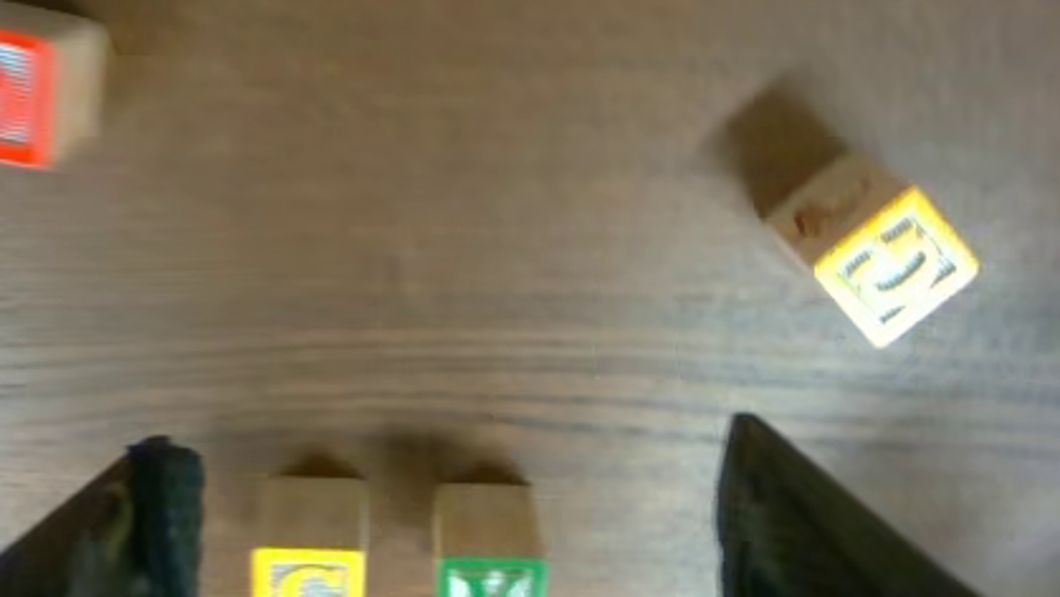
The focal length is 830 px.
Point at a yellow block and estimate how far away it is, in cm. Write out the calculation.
Location: (309, 583)
Edge pixels: (254, 591), (363, 591)
Size in pixels = 363 - 254 = 109 px
Physical size: about 2.9 cm
Depth = focal length * physical size / size in pixels = 830 * 2.9 / 109 = 22.1 cm
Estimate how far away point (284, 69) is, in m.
0.206
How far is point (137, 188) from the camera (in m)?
0.214
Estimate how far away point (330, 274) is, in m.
0.222
